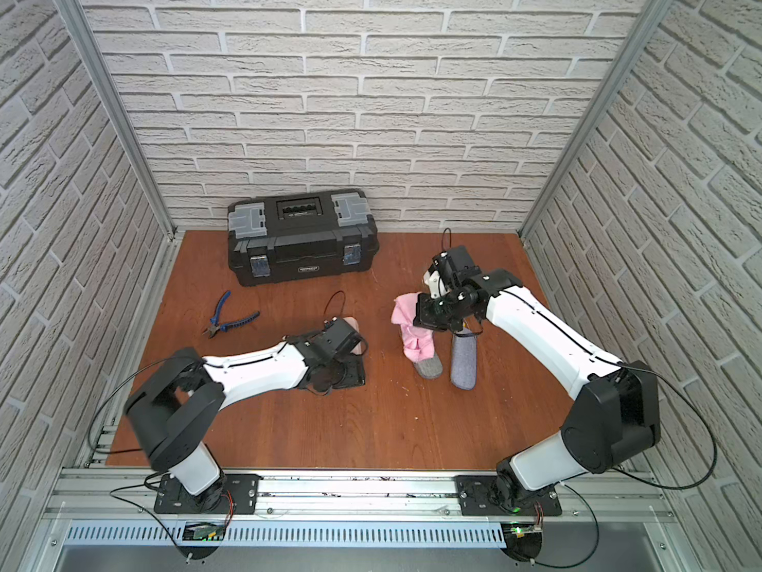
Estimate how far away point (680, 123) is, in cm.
71.4
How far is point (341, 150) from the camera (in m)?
1.048
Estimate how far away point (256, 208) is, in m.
1.030
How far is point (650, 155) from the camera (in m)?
0.782
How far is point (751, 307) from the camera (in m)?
0.591
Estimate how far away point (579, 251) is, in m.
1.002
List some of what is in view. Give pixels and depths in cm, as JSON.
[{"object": "black plastic toolbox", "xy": [299, 236], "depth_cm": 97.4}, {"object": "blue handled pliers", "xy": [214, 327], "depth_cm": 98.6}]
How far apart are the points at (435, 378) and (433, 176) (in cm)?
58.4
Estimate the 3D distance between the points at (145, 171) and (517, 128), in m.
1.032
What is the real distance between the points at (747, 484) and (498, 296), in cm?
51.8
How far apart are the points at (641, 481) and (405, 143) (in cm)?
84.6
